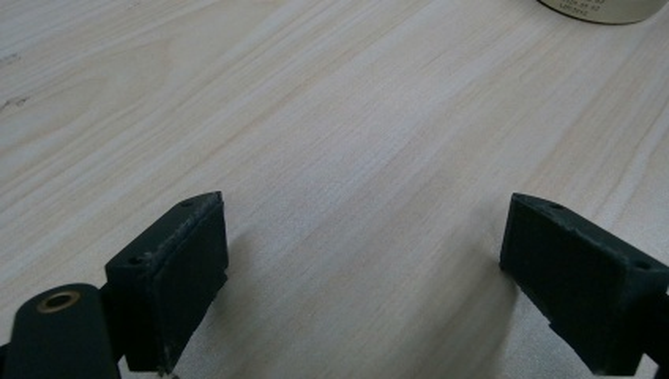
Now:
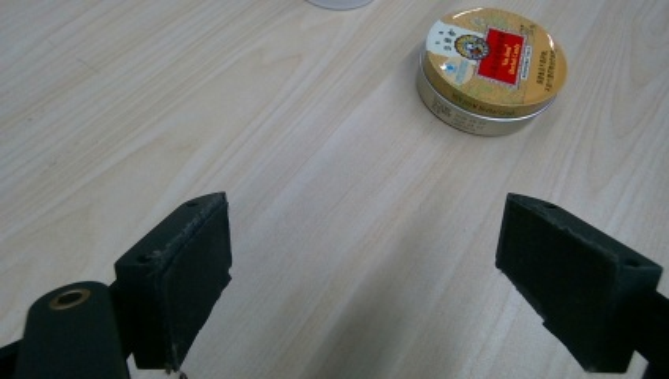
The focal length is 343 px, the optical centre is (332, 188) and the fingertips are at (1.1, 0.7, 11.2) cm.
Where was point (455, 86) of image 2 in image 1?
out of view
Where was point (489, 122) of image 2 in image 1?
[609, 0]
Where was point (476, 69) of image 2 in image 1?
out of view
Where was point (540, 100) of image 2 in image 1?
out of view
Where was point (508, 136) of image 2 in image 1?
[626, 27]
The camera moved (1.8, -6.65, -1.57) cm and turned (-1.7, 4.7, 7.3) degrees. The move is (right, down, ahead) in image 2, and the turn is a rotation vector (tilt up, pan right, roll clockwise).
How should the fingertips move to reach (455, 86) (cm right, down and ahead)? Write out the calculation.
Match in image 1: out of view, so can't triangulate
Depth by eye ≈ 15.9 cm
Right of the camera = (x - centre x) * depth / focal length = (455 - 332) * 15.9 / 343 = 5.7 cm
Down from the camera = (y - centre y) * depth / focal length = (86 - 188) * 15.9 / 343 = -4.7 cm
From the fingertips = (right, down, depth) - fingertips = (5.7, -4.7, 15.9) - (1.1, 0.7, 11.2) = (4.6, -5.4, 4.7) cm
Between the fingers? no
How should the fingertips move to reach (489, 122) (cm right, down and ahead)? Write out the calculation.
Match in image 1: (609, 0)
Lens distortion: small
With the camera's turn undone = (609, 0) rotated by (1.7, -4.7, -7.3) degrees = (545, -33)
Parallax in y = -33 - 122 = -155 px
Pixels from centre = -33 - 188 = -221 px
Depth = (focal length * move down - pixels from centre * move ahead) / parallax = (343 * (-6.65) - (-221) * (-1.57)) / (-155) = (-2280.95 - 346.97) / (-155) = -2627.92 / (-155) = 17.0 cm
Right of the camera = (x - centre x) * depth / focal length = (489 - 332) * 17.0 / 343 = 7.8 cm
Down from the camera = (y - centre y) * depth / focal length = (122 - 188) * 17.0 / 343 = -3.3 cm
From the fingertips = (right, down, depth) - fingertips = (7.8, -3.3, 17.0) - (1.1, 0.7, 11.2) = (6.7, -4.0, 5.8) cm
Between the fingers? no
